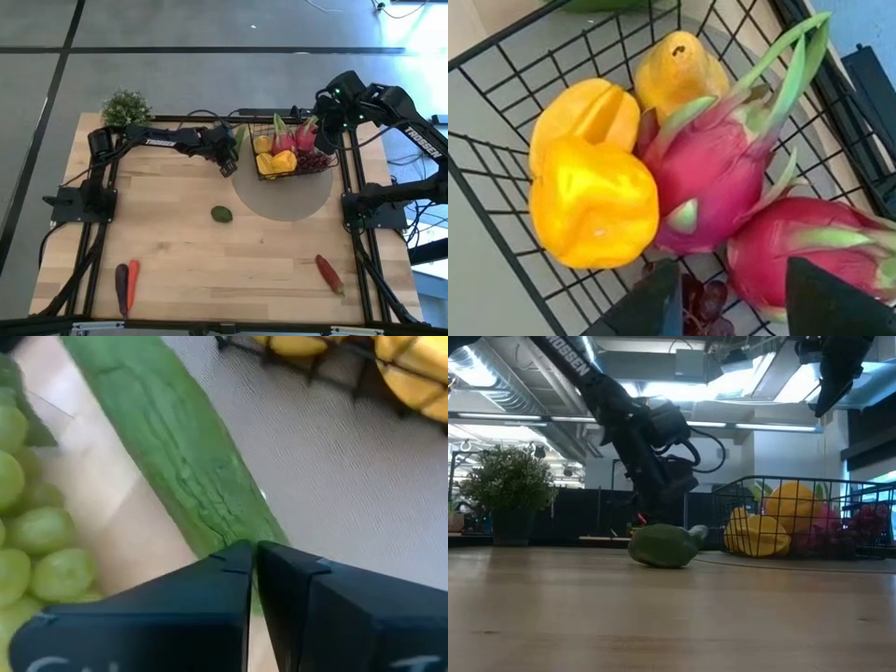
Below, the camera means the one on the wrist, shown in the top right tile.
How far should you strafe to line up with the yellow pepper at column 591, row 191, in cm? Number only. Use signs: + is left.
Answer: 6.0
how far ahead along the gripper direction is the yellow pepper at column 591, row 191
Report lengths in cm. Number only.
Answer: 13.4
